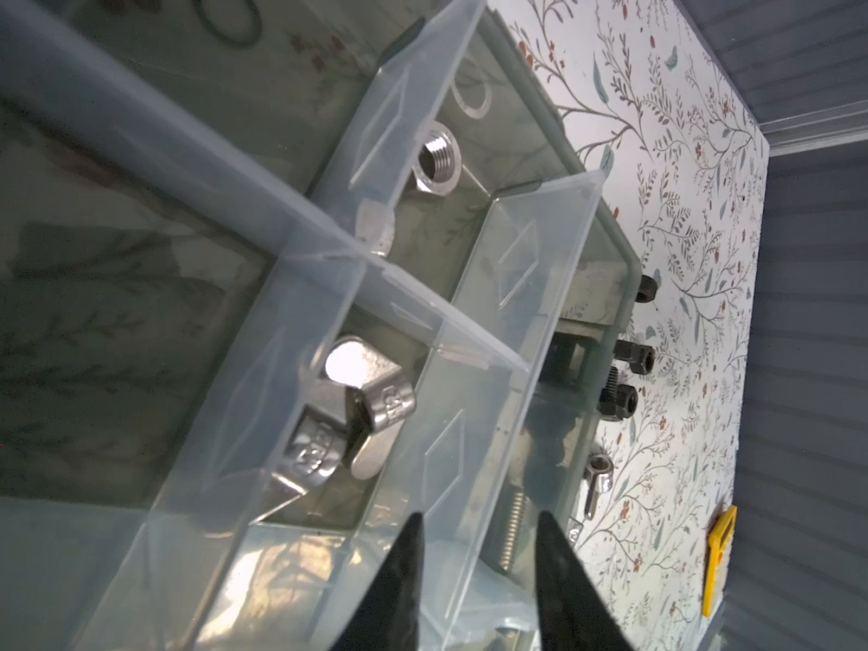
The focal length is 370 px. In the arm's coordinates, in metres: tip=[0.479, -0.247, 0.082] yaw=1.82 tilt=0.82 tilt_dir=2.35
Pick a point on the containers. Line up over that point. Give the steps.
Containers: pixel (396, 281)
Where the gripper would land: (371, 464)
Offset right in the image ≈ -0.018 m, after correcting for the viewing angle (in raw pixels, the point is right of the landing spot)
Offset up in the image ≈ 0.061 m
Image right, in the arm's axes = (cos(yaw), sin(yaw)) = (cos(1.82), sin(1.82)) = (-0.247, 0.969)
Image up, in the arm's axes = (-sin(yaw), cos(yaw)) = (-0.969, -0.247)
Move = offset right * image right + offset up * image up = -0.018 * (-0.247, 0.969) + 0.061 * (-0.969, -0.247) = (-0.055, -0.033) m
Target = tip + move = (0.479, -0.247) + (-0.055, -0.033) = (0.424, -0.280) m
Length of the move = sqrt((-0.055)^2 + (-0.033)^2) = 0.064 m
Lined up already (within 0.02 m)? 0.064 >= 0.02, so no
